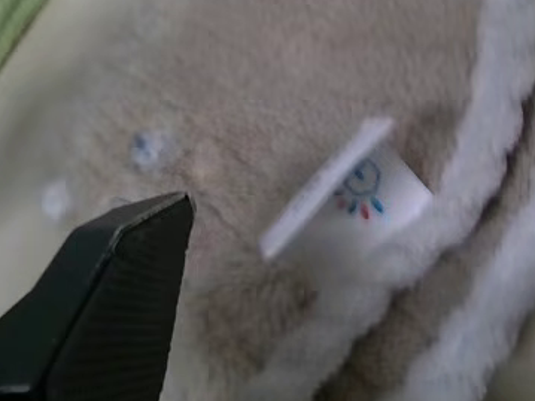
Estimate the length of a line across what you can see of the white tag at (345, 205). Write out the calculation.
Actual size ≈ 1.6 cm
Edges: (314, 176), (382, 241)
Size in the image = √((382 - 314)² + (241 - 176)²) = 94 px
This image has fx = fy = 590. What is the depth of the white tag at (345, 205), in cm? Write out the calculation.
Distance = focal length · actual size / size in the image = 590 · 1.6 / 94 = 10.0 cm
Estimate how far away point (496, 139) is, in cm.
9.2
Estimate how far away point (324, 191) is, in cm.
10.1
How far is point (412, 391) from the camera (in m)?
0.090
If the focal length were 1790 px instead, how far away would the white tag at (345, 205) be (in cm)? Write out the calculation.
Distance = focal length · actual size / size in the image = 1790 · 1.6 / 94 = 30.5 cm
